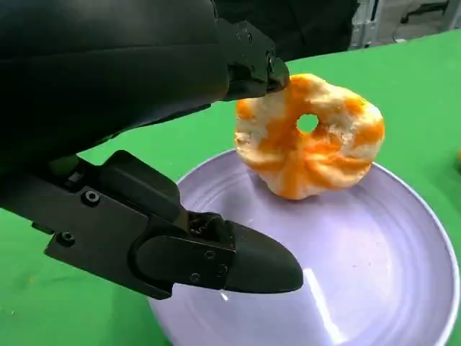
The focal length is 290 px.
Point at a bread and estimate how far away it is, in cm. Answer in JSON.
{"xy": [310, 138], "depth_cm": 19.7}
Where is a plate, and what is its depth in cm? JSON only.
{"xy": [374, 289], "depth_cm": 17.6}
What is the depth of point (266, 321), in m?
0.168
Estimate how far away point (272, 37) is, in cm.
76.2
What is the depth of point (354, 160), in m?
0.180
